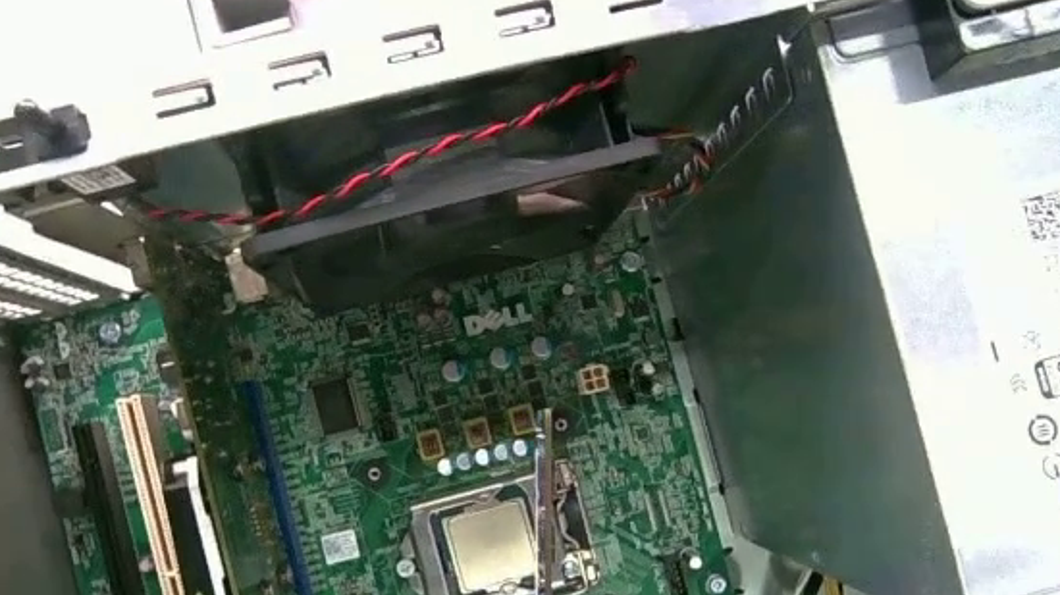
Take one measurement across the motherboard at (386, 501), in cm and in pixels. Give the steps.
True span: about 24.8 cm
Edges: (70, 546), (703, 456)
Span in the image = sqrt((703 - 70)^2 + (546 - 456)^2) = 639 px
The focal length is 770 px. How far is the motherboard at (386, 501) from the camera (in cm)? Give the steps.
Distance from the camera = focal length * true span / span in the image = 770 * 24.8 / 639 = 29.9 cm
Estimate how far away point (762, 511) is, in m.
0.273
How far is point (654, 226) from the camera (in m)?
0.309
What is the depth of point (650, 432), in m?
0.303
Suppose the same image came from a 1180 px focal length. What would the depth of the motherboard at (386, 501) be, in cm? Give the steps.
Distance from the camera = focal length * true span / span in the image = 1180 * 24.8 / 639 = 45.8 cm
